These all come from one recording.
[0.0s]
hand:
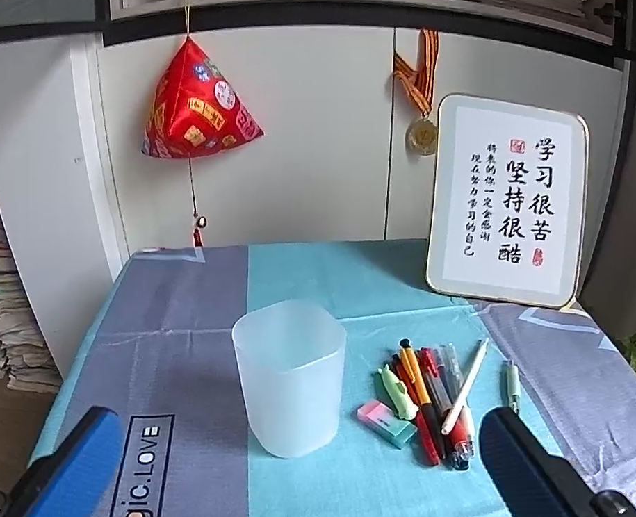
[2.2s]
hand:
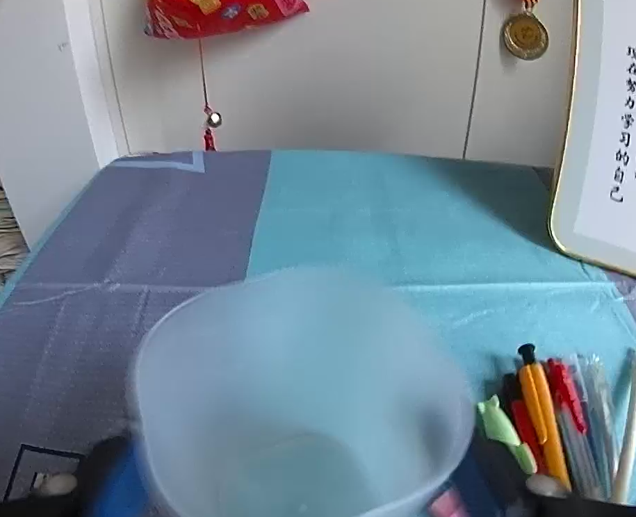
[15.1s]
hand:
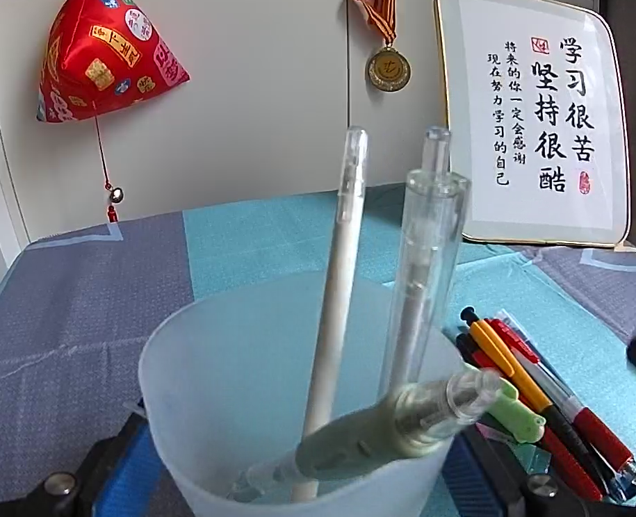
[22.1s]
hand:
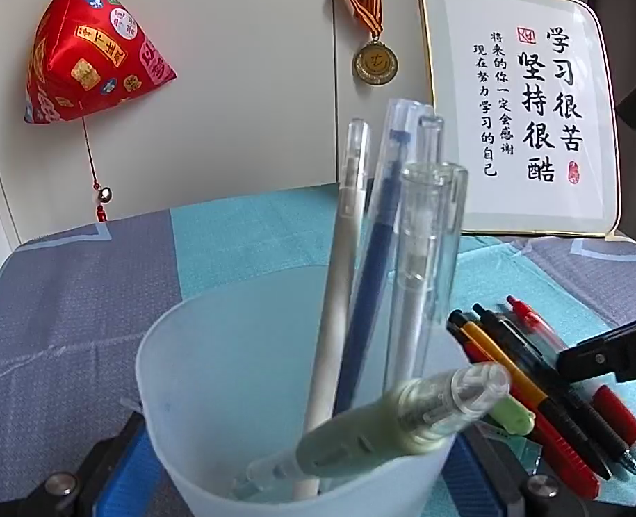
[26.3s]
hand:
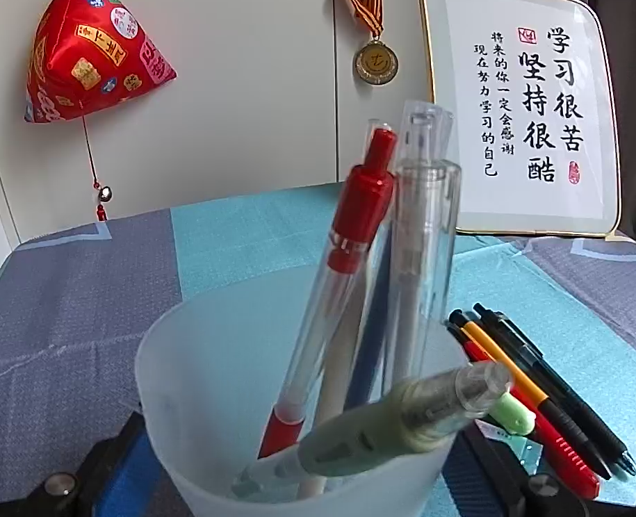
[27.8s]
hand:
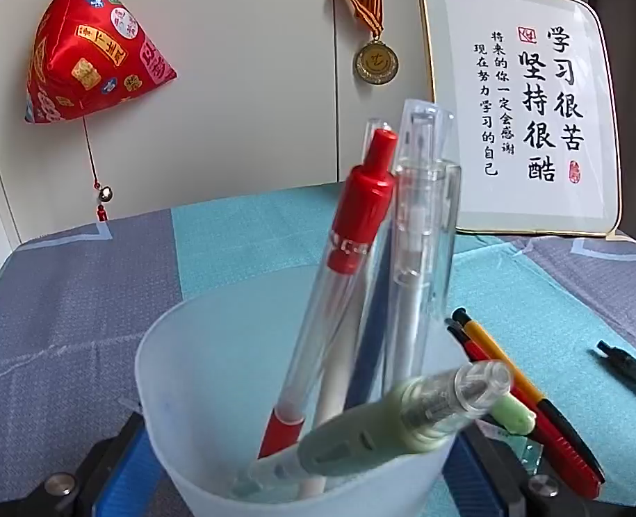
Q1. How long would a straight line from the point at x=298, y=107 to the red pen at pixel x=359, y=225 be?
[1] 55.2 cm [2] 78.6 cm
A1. 1

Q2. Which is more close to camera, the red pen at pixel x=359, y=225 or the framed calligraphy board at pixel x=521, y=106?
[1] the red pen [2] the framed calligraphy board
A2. 1

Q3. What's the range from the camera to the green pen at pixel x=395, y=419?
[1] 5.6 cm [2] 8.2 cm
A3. 1

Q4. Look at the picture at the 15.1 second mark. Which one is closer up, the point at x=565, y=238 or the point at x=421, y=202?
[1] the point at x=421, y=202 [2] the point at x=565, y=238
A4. 1

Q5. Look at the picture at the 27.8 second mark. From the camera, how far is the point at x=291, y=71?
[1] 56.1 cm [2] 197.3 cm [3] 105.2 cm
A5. 1

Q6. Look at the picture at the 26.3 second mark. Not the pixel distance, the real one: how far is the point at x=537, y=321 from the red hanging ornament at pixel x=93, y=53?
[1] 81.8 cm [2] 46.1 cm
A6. 2

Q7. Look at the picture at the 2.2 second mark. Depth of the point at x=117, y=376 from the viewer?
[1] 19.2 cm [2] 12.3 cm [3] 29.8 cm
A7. 1

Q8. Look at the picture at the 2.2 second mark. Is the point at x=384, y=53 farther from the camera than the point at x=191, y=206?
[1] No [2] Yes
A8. 2

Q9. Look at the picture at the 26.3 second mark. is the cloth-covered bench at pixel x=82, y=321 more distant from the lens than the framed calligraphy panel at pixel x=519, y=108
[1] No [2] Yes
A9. 1

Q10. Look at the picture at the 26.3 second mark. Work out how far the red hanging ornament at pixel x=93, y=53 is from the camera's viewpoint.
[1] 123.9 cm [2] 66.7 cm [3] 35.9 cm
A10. 3

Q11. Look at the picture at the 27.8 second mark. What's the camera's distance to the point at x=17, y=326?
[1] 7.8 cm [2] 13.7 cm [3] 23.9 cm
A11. 3

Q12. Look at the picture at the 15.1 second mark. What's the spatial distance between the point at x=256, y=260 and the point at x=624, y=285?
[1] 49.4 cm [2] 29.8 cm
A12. 2

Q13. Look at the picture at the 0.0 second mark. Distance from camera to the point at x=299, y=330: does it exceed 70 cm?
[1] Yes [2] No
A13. 2

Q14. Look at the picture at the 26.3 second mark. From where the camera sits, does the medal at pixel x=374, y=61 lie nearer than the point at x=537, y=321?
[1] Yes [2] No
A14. 2

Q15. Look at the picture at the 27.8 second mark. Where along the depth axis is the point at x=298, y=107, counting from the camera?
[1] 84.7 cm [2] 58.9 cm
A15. 2

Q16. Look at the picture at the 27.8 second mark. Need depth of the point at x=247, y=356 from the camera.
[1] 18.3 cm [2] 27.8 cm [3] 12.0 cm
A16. 3

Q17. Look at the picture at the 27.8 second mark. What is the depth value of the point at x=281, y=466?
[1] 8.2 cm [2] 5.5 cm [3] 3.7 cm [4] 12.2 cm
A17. 1

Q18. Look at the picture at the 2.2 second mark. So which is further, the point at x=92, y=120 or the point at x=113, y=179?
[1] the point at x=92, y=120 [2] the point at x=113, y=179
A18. 1

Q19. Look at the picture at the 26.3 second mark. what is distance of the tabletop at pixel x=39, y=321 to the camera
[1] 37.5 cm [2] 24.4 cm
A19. 2

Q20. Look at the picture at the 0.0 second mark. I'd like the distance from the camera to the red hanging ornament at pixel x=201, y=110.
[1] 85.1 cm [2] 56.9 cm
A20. 2

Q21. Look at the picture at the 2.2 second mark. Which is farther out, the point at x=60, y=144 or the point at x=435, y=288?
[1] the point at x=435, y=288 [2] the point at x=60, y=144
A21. 2

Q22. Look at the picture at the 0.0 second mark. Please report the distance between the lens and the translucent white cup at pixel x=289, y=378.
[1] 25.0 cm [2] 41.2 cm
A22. 1

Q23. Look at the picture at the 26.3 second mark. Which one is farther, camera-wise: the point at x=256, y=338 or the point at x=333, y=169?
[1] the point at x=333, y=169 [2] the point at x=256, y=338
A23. 1

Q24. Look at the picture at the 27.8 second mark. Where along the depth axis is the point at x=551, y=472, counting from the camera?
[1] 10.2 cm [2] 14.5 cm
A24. 2

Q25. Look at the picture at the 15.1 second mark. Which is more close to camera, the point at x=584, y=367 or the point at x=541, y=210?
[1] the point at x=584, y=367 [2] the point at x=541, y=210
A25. 1

